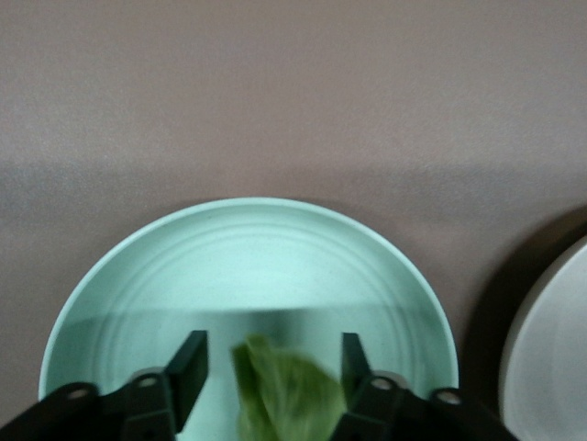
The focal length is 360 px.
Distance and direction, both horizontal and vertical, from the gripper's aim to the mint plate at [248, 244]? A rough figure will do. 1 in left and 2 in up.
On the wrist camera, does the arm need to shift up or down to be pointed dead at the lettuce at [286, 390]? Down.
